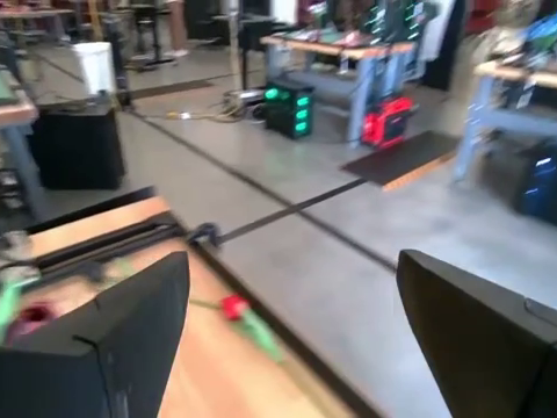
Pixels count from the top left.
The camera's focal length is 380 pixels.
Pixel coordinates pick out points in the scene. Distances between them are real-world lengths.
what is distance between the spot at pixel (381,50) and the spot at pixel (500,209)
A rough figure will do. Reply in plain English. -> About 155 cm.
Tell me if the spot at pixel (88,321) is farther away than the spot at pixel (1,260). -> No
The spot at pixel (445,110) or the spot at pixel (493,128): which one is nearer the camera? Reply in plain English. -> That's the spot at pixel (493,128).
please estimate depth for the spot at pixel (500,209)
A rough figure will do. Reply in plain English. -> It's roughly 256 cm from the lens.
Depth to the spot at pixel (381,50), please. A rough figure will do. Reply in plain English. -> 312 cm from the camera.
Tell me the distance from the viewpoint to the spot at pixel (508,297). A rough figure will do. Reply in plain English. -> About 8 cm.
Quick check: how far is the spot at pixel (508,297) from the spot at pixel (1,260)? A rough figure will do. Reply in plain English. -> About 82 cm, straight-line.
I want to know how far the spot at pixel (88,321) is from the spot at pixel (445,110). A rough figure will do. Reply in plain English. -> roughly 476 cm
